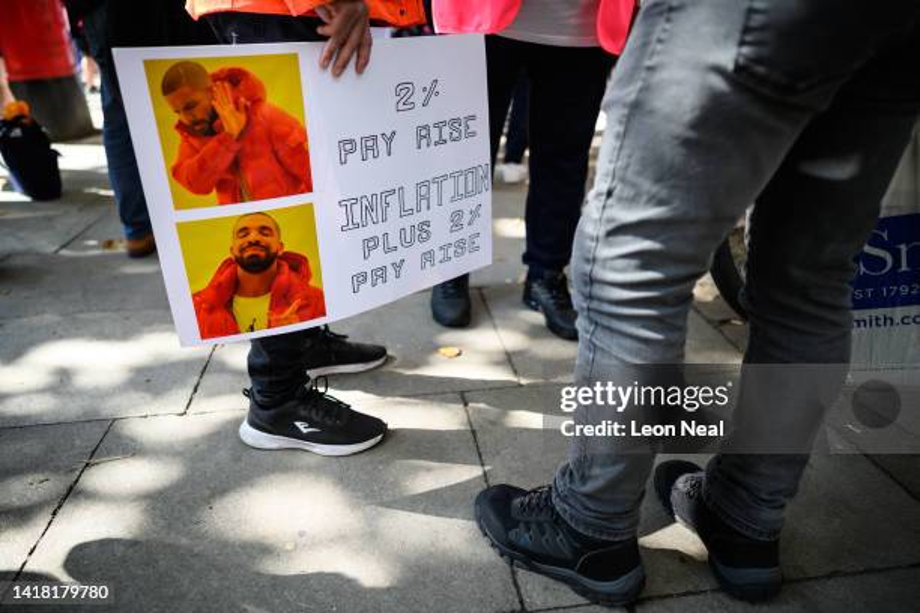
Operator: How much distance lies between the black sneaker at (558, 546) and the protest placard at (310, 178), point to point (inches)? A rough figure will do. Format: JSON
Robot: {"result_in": 33}
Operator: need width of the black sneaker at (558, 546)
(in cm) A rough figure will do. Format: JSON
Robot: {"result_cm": 10}
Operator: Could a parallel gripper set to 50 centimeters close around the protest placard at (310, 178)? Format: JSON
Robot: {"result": false}
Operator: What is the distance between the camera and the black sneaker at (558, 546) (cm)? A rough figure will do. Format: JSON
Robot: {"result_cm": 146}
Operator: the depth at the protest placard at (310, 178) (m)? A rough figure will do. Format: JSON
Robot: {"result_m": 1.58}
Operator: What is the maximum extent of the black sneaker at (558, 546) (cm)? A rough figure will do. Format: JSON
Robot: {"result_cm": 34}
